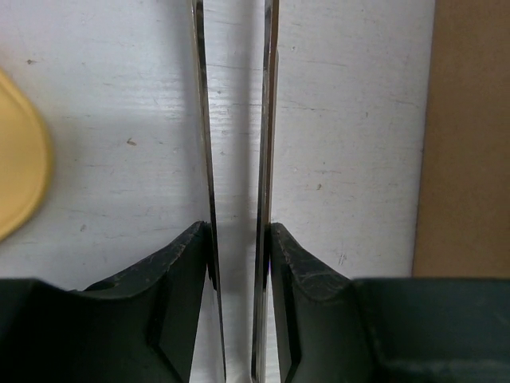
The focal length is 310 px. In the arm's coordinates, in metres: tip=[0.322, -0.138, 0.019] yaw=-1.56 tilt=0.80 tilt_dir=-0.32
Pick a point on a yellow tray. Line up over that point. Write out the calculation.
Yellow tray: at (25, 148)
Where the gripper would land: (233, 226)
Error right in the picture ≈ -0.086 m
Error up in the picture ≈ 0.039 m
Picture right, in the arm's axes = (cos(yaw), sin(yaw)) = (cos(-1.56), sin(-1.56)) = (0.011, -1.000)
Picture up, in the arm's axes = (-sin(yaw), cos(yaw)) = (1.000, 0.011)
Move = error right × picture right + error up × picture up = -0.086 × (0.011, -1.000) + 0.039 × (1.000, 0.011) = (0.038, 0.086) m
Goal = tip + move = (0.322, -0.138) + (0.038, 0.086) = (0.360, -0.052) m
Length of the move = √(0.038² + 0.086²) = 0.094 m
Lined up before the move (within 0.02 m)? 0.094 ≥ 0.02, so no
